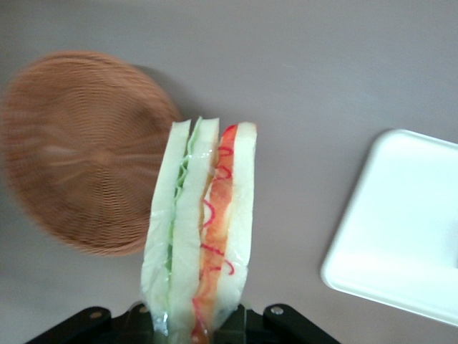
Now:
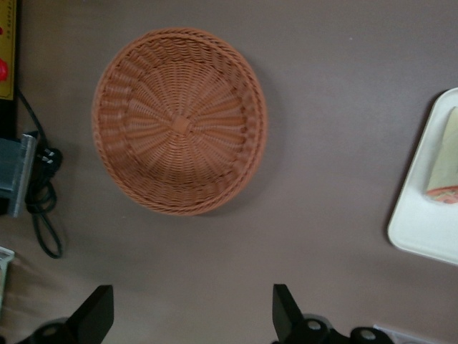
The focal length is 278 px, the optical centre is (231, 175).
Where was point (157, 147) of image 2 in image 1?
[78, 178]
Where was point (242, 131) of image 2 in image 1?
hidden
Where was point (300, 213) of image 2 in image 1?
hidden
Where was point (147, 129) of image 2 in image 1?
[66, 158]
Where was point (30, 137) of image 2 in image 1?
out of view
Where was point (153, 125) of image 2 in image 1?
[72, 154]
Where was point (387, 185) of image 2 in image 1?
[322, 225]
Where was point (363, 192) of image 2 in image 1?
[298, 231]
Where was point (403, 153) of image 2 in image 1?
[339, 193]
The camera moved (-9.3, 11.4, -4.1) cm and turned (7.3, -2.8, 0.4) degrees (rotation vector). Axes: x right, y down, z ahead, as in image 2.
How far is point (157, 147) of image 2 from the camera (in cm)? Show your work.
Same point in image 1: (78, 178)
Lens distortion: small
Corrected for the turn = (78, 178) rotated by (-7.3, 2.8, -0.4) degrees = (94, 214)
Shift in y = 214 − 147 = 67 px
Pixels from centre = 214 − 175 = 39 px
Depth = (focal length × move down − pixels from centre × move ahead) ÷ shift = (278 × 11.4 − 39 × (-4.1)) ÷ 67 = (3169.2 − (-159.9)) ÷ 67 = 3329.1 ÷ 67 = 49.7 cm
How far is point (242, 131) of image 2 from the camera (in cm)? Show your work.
Same point in image 1: hidden, so can't triangulate
Depth by eye ≈ 46.9 cm
